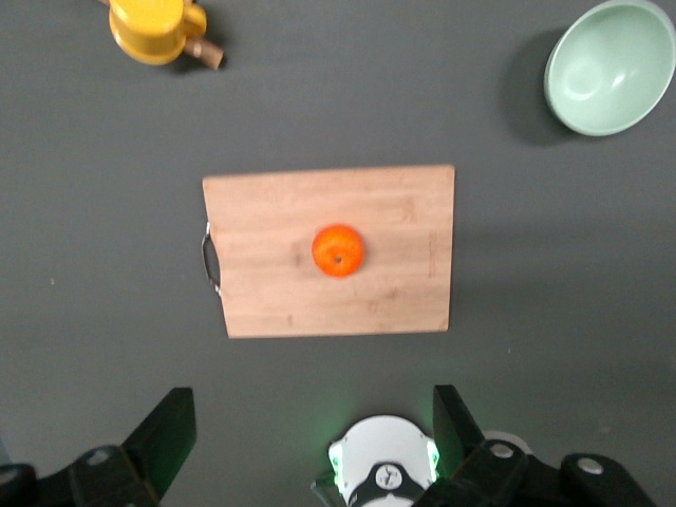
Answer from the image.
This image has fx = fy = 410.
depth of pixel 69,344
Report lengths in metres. 0.638
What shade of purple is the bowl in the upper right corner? The bowl is pale green, not purple.
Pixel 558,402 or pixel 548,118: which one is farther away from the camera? pixel 558,402
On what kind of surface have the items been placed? The items are on a plain, dark grey surface.
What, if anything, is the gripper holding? The gripper is not holding anything.
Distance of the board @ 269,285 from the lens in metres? 0.587
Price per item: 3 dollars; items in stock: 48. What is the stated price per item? The stated price is 3 dollars per item.
